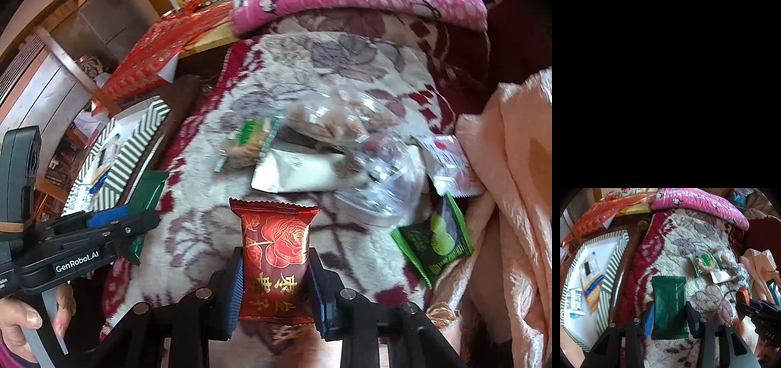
Kindly provide the distance between pixel [662, 285] and the striped box seen at [618, 257]. -> The estimated distance from the striped box seen at [618, 257] to pixel [662, 285] is 14.1cm.
Kindly provide the distance between pixel [605, 262] and the dark green snack packet seen at [669, 299]. -> The estimated distance from the dark green snack packet seen at [669, 299] to pixel [605, 262] is 20.5cm.
Kindly provide the distance between the green-labelled biscuit pack seen at [707, 262] and the fleece blanket seen at [691, 243]. -> The estimated distance from the fleece blanket seen at [691, 243] to the green-labelled biscuit pack seen at [707, 262] is 10.8cm.
Kindly provide the distance between pixel [684, 224] and pixel [646, 241]. -> The estimated distance from pixel [646, 241] to pixel [684, 224] is 18.0cm.
Kindly provide the distance between pixel [694, 228] and pixel [705, 217]. -> The estimated distance from pixel [705, 217] to pixel [694, 228] is 12.1cm.
What is the distance between the camera and the fleece blanket seen at [691, 243]? -> From where the picture was taken, the fleece blanket seen at [691, 243] is about 25.3cm away.
What's the depth of the green-labelled biscuit pack seen at [707, 262] in this frame? -> In camera coordinates, the green-labelled biscuit pack seen at [707, 262] has a depth of 18.1cm.
